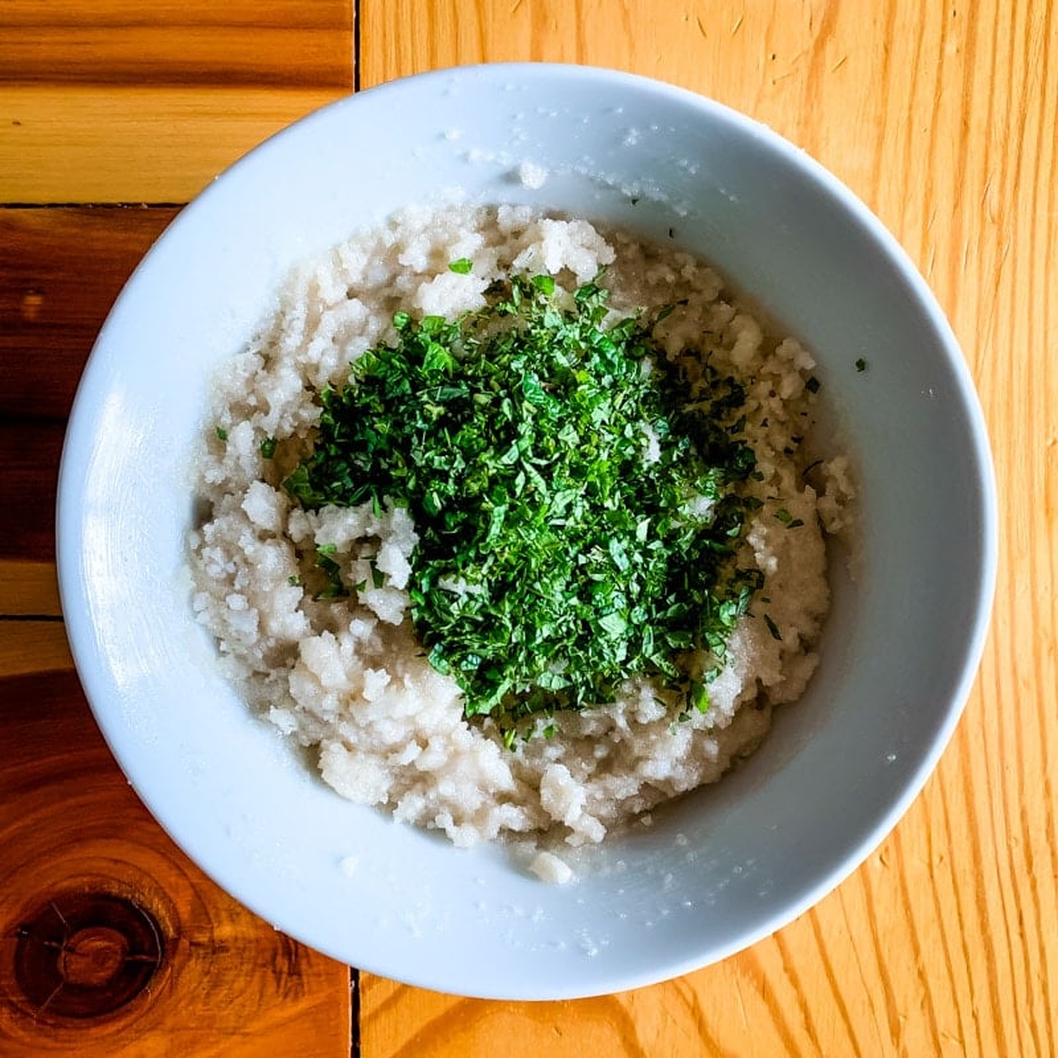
Seen from the camera, the white bowl at (806, 746) lies at a depth of 364 mm.
The green herb pile at (550, 496) lies at roughly 355 mm from the camera.
Looking through the camera, the bowl rim at (895, 261) is about 338 mm away.
As the crow flies, the bowl rim at (895, 261) to the green herb pile at (550, 496) is 88 mm.
